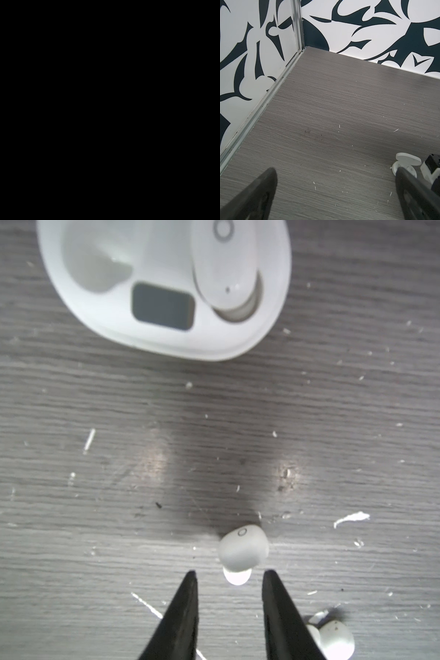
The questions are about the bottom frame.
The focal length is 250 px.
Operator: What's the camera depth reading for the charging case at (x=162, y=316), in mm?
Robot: 61
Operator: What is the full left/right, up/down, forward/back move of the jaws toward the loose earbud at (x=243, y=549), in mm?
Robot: right 6, up 3 and forward 12
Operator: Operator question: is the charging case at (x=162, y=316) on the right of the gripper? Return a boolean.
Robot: false
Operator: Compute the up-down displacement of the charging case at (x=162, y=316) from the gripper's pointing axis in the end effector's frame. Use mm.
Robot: up 86
